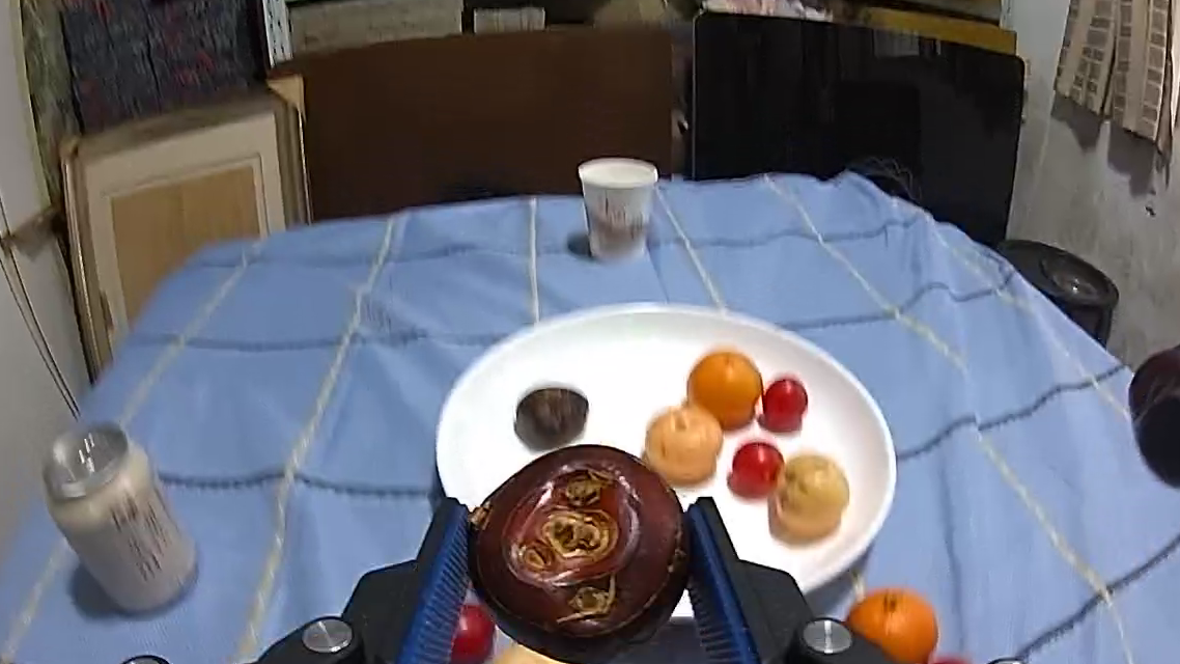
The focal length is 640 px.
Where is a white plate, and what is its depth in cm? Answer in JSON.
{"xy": [502, 403], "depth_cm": 38.8}
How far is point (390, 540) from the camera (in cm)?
32.5
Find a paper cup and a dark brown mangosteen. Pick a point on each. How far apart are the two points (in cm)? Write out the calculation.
Paper cup: at (618, 205), depth ≈ 56.4 cm
Dark brown mangosteen: at (580, 558), depth ≈ 10.4 cm
Difference in the image plane ≈ 17.6 cm
Depth difference = 56.4 − 10.4 = 46.0 cm
Distance = √(difference in the image plane² + depth difference²) = √(17.6² + 46.0²) = 49.3 cm
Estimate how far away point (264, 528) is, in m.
0.327
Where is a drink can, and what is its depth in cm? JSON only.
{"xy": [118, 522], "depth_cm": 24.1}
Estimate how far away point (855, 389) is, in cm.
37.1
